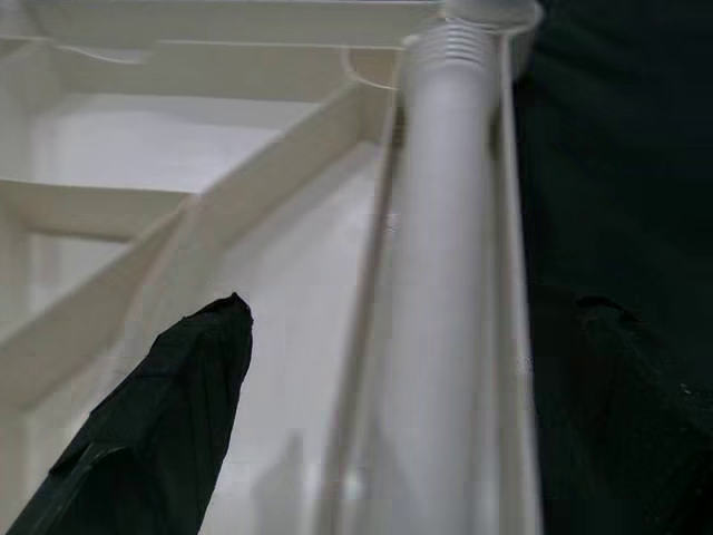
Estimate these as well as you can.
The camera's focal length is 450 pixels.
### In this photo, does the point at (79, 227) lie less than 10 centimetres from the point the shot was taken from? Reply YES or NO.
NO

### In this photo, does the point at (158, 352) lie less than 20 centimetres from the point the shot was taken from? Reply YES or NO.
YES

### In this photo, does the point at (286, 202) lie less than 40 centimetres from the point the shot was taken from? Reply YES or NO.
YES

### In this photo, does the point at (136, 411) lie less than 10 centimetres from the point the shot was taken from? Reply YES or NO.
YES

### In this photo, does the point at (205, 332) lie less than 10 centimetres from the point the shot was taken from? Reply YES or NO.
YES

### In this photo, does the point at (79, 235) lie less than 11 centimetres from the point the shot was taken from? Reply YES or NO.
NO

